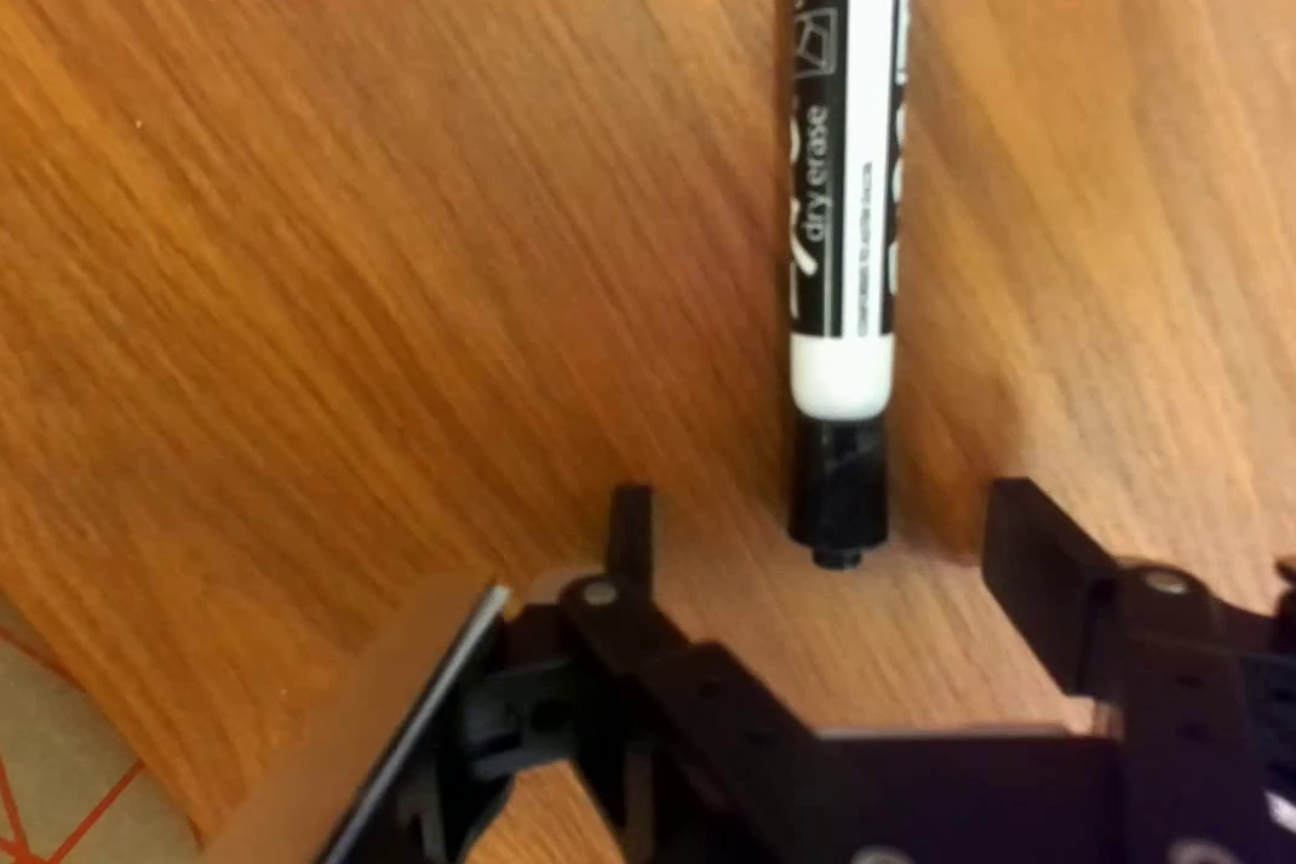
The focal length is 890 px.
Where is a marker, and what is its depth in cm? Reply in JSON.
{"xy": [846, 269], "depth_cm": 14.6}
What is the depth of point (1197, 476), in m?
0.171
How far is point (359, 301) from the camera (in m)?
0.160
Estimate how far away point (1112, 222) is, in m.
0.159
